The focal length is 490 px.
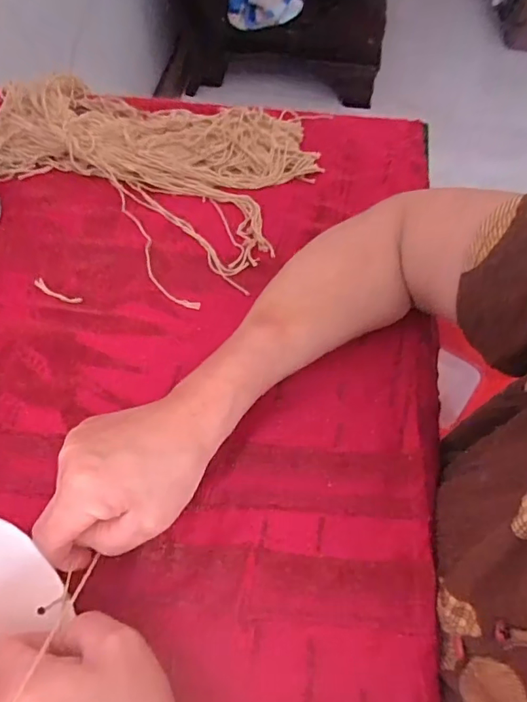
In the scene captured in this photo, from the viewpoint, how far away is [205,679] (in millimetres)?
278

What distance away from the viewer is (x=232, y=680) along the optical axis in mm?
279

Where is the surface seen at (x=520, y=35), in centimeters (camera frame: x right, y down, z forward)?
(100.6, -123.7, 188.0)

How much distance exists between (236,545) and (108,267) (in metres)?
0.256

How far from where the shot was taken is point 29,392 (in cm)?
37.3

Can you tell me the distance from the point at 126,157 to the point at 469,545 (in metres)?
0.429

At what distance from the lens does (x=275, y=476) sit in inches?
13.36

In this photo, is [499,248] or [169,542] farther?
[169,542]

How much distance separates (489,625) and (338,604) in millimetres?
83

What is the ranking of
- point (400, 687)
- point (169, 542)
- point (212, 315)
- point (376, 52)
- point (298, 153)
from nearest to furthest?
point (400, 687) < point (169, 542) < point (212, 315) < point (298, 153) < point (376, 52)

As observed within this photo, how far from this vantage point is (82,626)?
0.261 m

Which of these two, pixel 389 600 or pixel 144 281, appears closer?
pixel 389 600

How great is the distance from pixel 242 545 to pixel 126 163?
35.9cm

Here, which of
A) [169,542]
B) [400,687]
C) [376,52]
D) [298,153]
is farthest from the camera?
[376,52]

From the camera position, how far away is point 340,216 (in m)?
0.466

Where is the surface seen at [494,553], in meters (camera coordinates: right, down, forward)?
(0.121, 0.106, 0.257)

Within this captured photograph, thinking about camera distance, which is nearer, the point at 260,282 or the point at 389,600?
the point at 389,600

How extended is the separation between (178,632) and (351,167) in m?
0.421

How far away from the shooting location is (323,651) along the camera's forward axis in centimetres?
28.7

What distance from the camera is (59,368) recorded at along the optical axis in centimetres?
38.1

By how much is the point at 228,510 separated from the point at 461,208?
253mm

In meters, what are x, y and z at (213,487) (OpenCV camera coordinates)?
(-0.033, 0.092, 0.334)

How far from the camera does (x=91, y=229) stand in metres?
0.450
